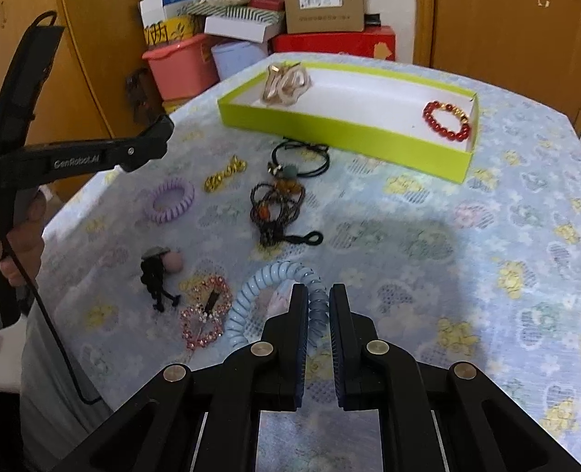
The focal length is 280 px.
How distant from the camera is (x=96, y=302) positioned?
0.185m

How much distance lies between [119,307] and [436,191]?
0.873 feet

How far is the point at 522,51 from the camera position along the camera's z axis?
23.90 inches

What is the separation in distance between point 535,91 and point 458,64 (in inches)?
15.09

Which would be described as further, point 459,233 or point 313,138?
point 313,138

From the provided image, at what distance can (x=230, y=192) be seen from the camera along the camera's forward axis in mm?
240

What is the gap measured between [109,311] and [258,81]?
32.7 cm

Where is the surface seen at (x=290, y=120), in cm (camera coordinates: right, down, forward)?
(-0.2, -11.3, 26.1)

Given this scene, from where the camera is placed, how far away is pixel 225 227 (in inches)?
8.48

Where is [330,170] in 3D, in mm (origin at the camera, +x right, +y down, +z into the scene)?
(34, -57, 240)

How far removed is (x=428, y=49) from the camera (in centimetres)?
77.3

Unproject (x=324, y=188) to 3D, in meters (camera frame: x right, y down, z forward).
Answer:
(0.027, -0.039, 0.226)

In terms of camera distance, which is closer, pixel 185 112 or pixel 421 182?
pixel 421 182

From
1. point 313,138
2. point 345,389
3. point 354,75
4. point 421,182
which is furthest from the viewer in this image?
point 354,75

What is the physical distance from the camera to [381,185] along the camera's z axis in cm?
21.9

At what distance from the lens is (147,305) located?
0.589 ft

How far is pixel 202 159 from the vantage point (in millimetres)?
281

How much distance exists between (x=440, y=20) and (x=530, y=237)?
94.4cm

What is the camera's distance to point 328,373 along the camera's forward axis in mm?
138

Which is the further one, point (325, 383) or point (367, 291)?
point (367, 291)

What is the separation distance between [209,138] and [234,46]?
623 millimetres

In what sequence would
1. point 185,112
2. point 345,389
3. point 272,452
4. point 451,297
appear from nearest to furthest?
point 345,389, point 272,452, point 451,297, point 185,112

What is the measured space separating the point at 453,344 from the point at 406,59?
1.068m
